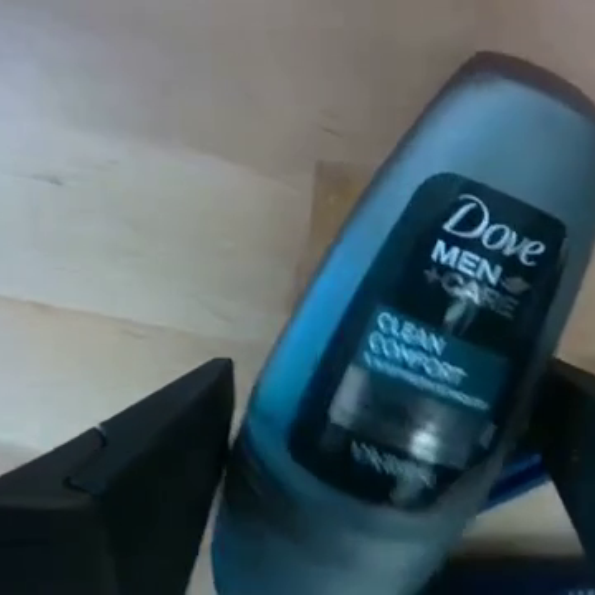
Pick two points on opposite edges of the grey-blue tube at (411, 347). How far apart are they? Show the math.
Real size ≈ 3.9 cm
Edges: (305, 294), (527, 405)
Size in the image = √((527 − 305)² + (405 − 294)²) = 248 px
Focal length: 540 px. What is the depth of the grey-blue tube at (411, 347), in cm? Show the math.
Depth = focal length × real size / size in the image = 540 × 3.9 / 248 = 8.5 cm
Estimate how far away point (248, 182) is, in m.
0.110
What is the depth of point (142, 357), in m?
0.132
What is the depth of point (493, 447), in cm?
8.4
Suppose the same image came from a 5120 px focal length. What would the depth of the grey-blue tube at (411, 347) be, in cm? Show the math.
Depth = focal length × real size / size in the image = 5120 × 3.9 / 248 = 80.5 cm
